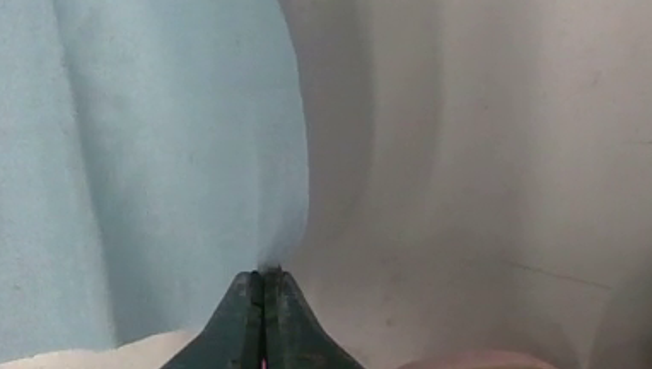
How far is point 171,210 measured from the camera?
169mm

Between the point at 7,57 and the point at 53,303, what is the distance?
0.197 ft

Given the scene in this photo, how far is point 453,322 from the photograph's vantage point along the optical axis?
0.586 ft

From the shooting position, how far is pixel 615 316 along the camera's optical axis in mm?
180

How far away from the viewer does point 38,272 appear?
0.571ft

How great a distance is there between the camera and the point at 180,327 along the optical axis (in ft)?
0.57

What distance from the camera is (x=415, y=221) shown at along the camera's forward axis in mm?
175

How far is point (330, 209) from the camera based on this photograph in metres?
0.17

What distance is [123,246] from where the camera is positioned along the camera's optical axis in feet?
0.56

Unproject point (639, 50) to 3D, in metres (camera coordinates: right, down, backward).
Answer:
(0.070, -0.030, -0.171)

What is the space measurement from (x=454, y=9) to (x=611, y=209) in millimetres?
59

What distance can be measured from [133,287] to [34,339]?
29mm

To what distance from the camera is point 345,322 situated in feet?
0.58

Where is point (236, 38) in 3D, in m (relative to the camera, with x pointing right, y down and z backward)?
(-0.021, -0.033, -0.163)

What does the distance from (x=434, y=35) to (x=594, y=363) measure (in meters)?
0.09

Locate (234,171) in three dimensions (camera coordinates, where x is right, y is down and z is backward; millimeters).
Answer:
(-21, -3, -167)

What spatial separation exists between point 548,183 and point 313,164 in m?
0.06
